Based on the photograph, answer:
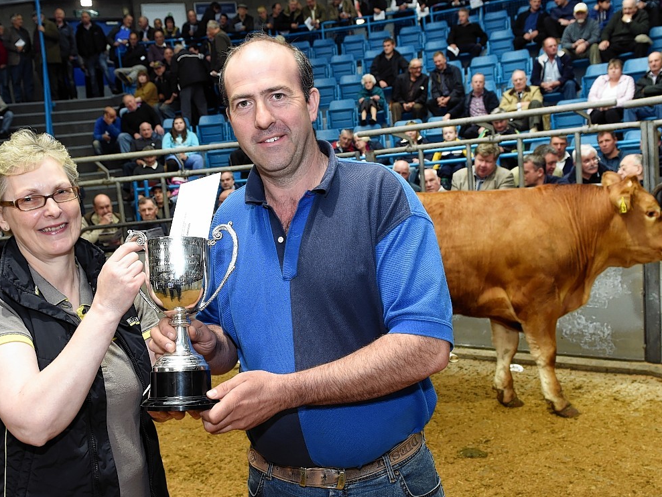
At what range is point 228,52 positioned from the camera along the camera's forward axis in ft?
6.03

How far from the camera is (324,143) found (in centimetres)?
189

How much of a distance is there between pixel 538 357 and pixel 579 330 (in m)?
1.33

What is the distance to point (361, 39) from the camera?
1581 cm

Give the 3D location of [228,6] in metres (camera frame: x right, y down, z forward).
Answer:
(-2.74, -6.48, 19.41)

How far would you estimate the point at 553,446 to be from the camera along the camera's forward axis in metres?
4.73

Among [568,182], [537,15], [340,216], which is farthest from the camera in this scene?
[537,15]

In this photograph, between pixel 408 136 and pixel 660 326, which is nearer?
pixel 660 326

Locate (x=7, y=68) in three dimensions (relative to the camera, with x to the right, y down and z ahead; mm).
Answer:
(-7199, -4013, 15945)

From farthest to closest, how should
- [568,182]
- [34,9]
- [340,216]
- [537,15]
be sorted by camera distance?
[34,9]
[537,15]
[568,182]
[340,216]

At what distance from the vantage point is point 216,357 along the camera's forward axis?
1962 millimetres

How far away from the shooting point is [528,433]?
5.00m

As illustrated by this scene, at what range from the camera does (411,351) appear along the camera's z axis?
159 cm

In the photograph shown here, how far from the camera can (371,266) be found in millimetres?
1691

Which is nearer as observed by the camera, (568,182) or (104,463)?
(104,463)

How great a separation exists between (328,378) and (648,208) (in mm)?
4378

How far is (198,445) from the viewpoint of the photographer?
5.18 m

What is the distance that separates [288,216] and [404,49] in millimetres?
13811

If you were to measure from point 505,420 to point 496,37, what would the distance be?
1013 cm

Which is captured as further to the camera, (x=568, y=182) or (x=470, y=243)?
(x=568, y=182)

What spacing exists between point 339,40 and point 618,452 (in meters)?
13.6

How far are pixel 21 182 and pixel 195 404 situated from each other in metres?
0.77

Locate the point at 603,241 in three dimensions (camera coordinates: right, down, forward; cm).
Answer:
(200, -5, 539)
